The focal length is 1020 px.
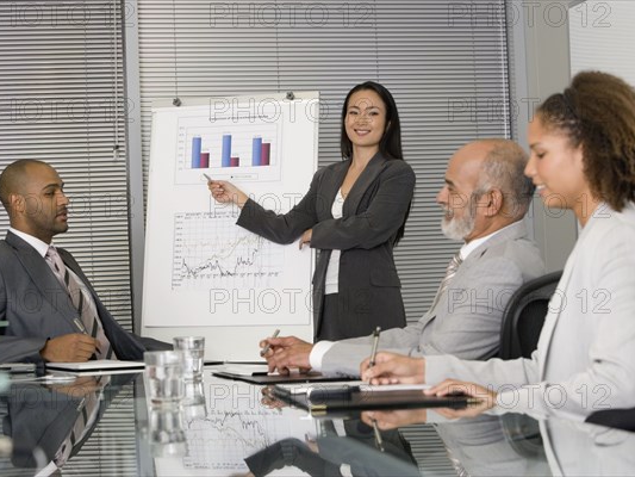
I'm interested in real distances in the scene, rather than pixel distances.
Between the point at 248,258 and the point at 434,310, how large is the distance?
1753 millimetres

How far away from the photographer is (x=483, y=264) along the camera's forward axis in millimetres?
2391

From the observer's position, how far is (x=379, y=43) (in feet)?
18.3

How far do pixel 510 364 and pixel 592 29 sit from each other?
3180mm

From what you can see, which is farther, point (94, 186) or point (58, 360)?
point (94, 186)

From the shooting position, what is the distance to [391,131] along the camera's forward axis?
4.13 meters

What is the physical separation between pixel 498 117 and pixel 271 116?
1685 millimetres

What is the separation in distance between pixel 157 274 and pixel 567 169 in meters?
2.67

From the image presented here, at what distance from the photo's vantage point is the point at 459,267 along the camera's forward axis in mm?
2558

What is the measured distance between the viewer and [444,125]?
5603 mm

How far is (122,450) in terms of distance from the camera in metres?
1.37

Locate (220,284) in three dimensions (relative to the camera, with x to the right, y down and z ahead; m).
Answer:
(-0.40, 0.19, 4.24)

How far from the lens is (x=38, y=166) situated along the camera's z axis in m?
4.12

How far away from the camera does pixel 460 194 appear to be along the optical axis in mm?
2565

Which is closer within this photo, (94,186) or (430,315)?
(430,315)

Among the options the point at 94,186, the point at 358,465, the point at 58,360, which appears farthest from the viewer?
the point at 94,186

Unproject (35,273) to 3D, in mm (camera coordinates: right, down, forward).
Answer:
(-1012, 126, 3656)

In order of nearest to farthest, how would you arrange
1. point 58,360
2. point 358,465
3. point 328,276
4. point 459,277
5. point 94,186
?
point 358,465, point 459,277, point 58,360, point 328,276, point 94,186

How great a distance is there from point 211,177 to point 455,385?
8.75 ft

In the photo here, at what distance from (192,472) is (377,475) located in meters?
0.22

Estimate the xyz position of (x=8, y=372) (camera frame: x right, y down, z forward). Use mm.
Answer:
(-891, 387, 2945)

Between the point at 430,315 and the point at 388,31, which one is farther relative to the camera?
the point at 388,31

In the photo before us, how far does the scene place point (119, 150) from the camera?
5.38m
